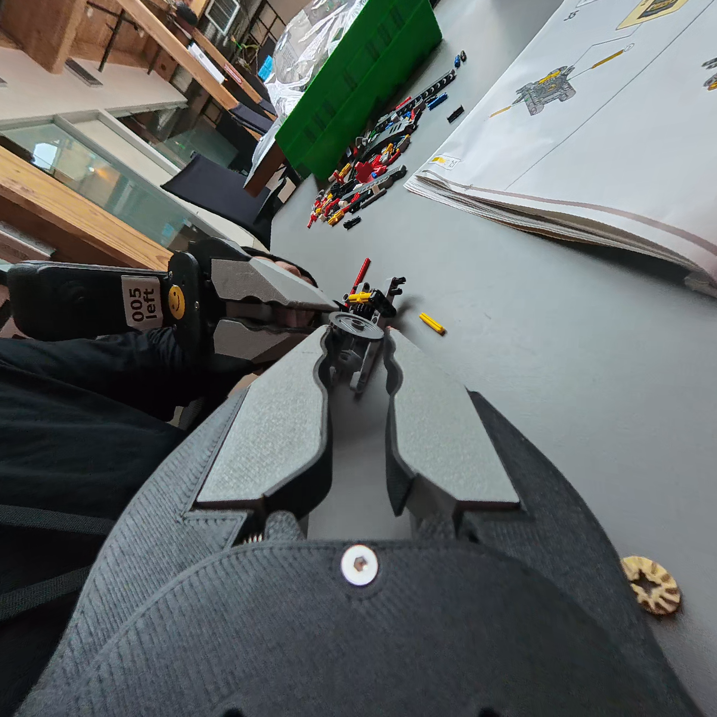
which farther the open instruction booklet at 582,135 or the grey table at 543,388 ... open instruction booklet
the point at 23,156 z distance from camera (cm) ... 285
deeper of the green bin at 357,89 and the yellow pin at 431,323 ... green bin
camera-to-loose tan gear at 650,590 distance (cm) ... 8
